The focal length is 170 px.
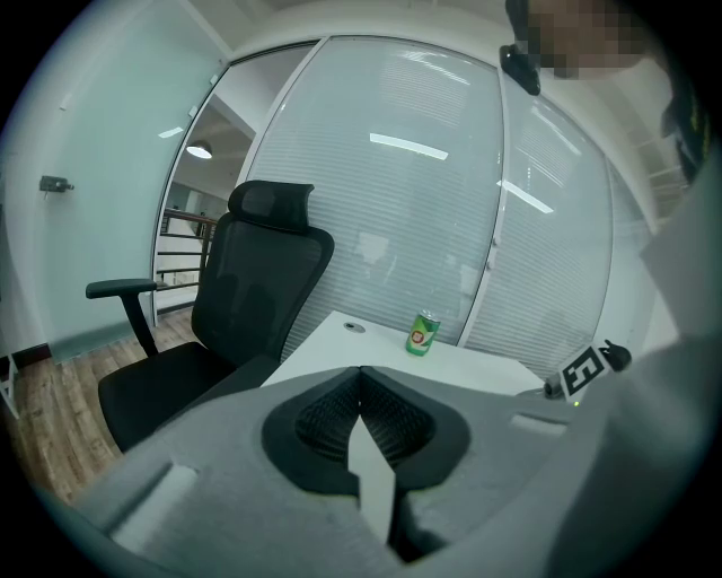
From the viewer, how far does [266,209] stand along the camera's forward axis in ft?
1.61

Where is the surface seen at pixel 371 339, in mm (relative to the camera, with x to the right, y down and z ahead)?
(30, 145, 454)

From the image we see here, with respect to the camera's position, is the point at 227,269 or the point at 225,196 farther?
the point at 225,196

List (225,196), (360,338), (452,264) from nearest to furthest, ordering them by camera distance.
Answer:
1. (360,338)
2. (452,264)
3. (225,196)

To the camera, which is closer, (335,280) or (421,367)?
(421,367)

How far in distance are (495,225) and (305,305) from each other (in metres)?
0.82

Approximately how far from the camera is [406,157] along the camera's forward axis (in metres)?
0.55

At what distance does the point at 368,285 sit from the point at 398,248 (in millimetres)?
174

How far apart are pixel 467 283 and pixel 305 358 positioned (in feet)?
1.99

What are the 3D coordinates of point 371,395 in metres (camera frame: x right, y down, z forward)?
(0.006, 0.060, 0.084)

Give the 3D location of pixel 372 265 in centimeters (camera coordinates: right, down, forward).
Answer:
(4.5, -7.6, 61.9)

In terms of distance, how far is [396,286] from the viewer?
61.9 cm

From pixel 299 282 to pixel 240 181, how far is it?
1.990 feet

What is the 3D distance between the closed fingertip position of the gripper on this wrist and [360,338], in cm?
33.9

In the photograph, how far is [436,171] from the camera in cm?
54.6

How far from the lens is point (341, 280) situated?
0.64 meters

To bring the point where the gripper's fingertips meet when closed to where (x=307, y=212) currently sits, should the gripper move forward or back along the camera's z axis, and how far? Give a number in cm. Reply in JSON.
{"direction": "forward", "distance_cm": 36.1}

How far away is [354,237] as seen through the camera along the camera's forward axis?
61.3 centimetres

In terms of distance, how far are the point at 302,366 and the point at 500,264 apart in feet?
2.45

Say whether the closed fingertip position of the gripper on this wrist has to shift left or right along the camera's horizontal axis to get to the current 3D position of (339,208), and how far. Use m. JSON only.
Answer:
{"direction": "left", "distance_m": 0.090}

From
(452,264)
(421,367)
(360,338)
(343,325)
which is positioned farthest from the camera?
(452,264)

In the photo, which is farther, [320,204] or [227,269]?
[320,204]

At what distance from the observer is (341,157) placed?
0.57m

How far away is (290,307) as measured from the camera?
48.5 cm

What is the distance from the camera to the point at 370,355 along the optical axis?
37.0 cm

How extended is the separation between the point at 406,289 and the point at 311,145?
2.335ft

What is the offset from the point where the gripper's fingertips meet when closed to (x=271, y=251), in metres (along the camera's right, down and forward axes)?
(-0.297, -0.168, 0.397)
